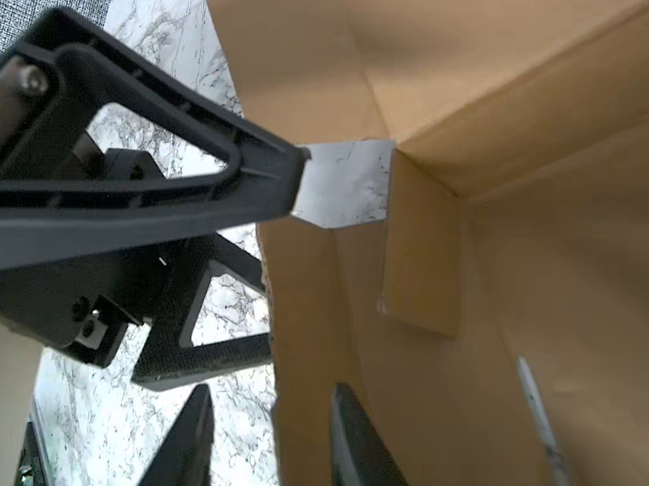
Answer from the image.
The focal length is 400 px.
Report the tan corrugated-cardboard paper box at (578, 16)'s offset above or below the gripper's aim line in the gripper's frame. No need to be exact. Answer in a sentence.
Go 0.08 m up.
Left or right of the gripper: the tan corrugated-cardboard paper box? Answer in a sentence.
For the tan corrugated-cardboard paper box, it's right.
In the direction the gripper is pointing, how far off is the tan corrugated-cardboard paper box? No need to be exact. Answer in a sentence.
It's 0.03 m.
